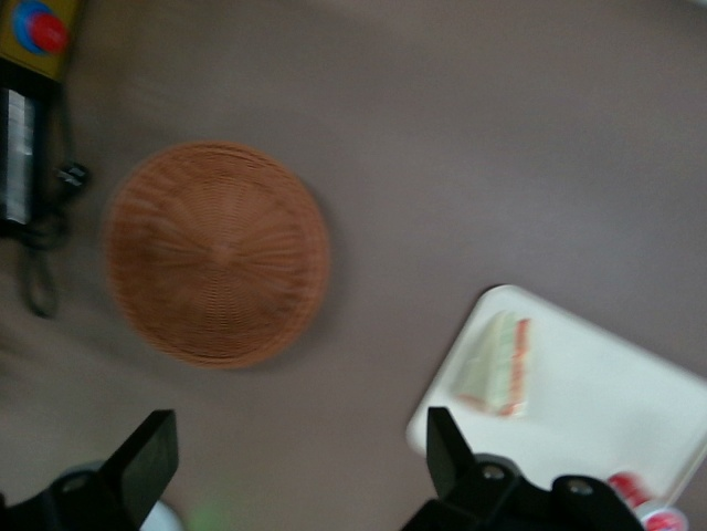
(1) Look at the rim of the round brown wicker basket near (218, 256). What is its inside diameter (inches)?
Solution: 10.8 inches.
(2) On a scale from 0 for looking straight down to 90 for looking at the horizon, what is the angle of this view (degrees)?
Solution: 7 degrees.
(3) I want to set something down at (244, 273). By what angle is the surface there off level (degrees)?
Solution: 1 degree.
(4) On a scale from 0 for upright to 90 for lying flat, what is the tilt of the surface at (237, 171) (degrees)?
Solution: 40 degrees.
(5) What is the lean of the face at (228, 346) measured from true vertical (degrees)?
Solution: 40 degrees.
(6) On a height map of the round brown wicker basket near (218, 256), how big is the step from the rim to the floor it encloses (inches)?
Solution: 1.8 inches.
